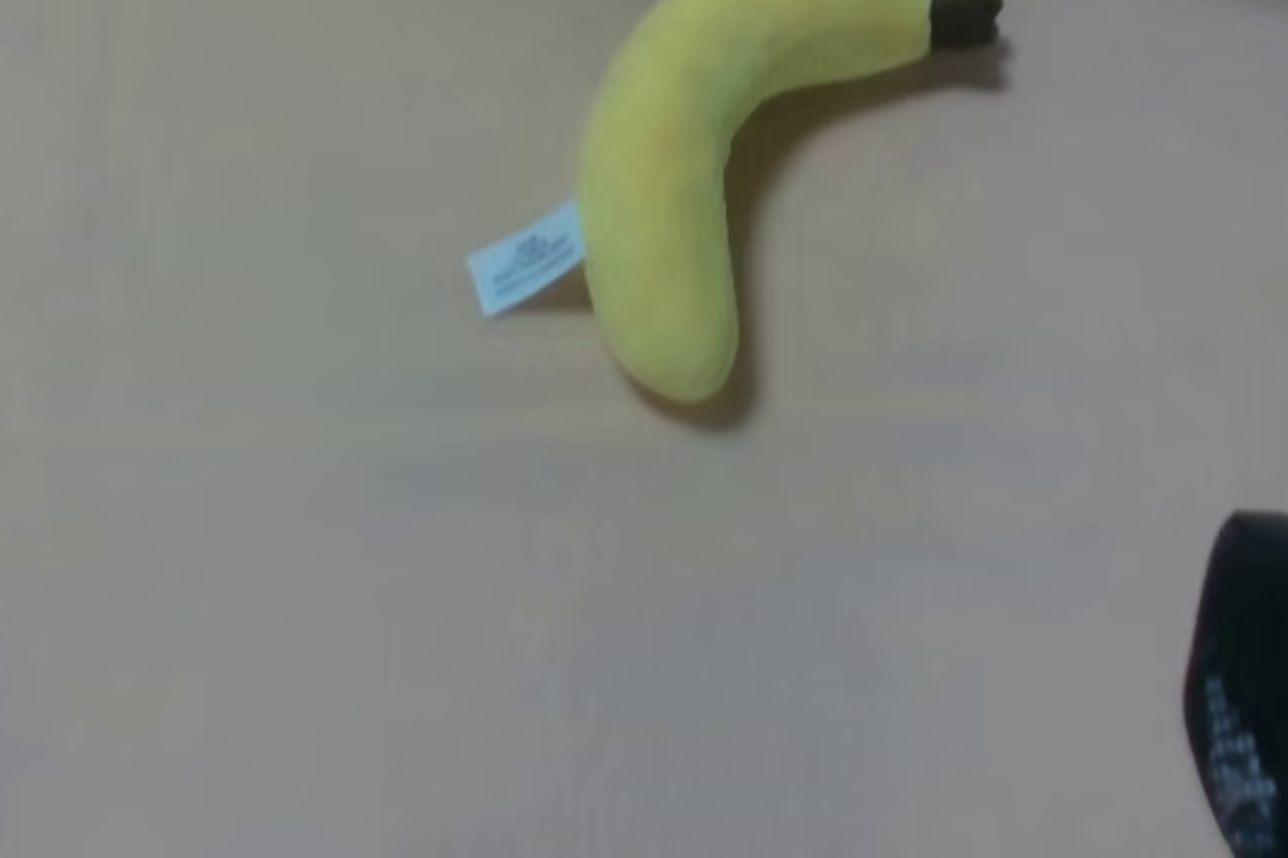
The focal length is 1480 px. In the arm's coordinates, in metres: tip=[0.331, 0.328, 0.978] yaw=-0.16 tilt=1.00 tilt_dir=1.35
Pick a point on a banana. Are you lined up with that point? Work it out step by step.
Banana: at (778, 20)
Where the gripper would land, going straight down: below the picture
Gap right in the picture ≈ 0.097 m
Gap up in the picture ≈ 0.280 m
Picture right, in the arm's axes = (cos(yaw), sin(yaw)) = (cos(-0.16), sin(-0.16)) = (0.987, -0.159)
Picture up, in the arm's axes = (-sin(yaw), cos(yaw)) = (0.159, 0.987)
Move = gap right × picture right + gap up × picture up = 0.097 × (0.987, -0.159) + 0.280 × (0.159, 0.987) = (0.140, 0.261) m
Goal = tip + move = (0.331, 0.328) + (0.140, 0.261) = (0.471, 0.589) m
Length of the move = √(0.140² + 0.261²) = 0.296 m
Lined up (within 0.02 m)? 0.296 ≥ 0.02, so no
